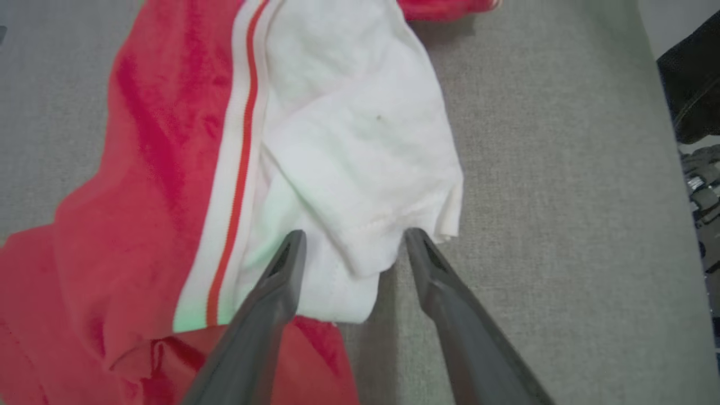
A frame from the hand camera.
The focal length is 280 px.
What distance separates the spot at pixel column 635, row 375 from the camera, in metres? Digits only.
0.115
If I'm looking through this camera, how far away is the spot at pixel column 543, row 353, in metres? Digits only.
0.114
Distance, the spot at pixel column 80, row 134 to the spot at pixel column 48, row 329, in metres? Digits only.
0.111
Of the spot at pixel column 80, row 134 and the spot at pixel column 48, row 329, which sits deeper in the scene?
spot at pixel column 80, row 134
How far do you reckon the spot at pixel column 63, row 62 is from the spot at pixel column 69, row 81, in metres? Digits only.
0.023
